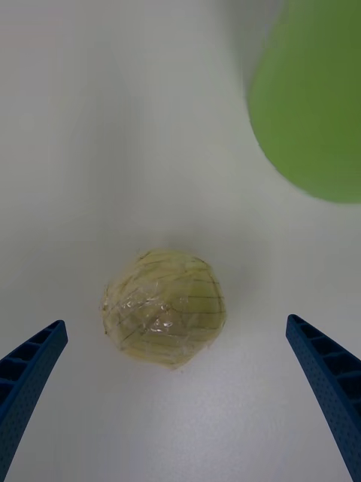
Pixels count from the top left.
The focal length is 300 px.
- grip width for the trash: 64 mm
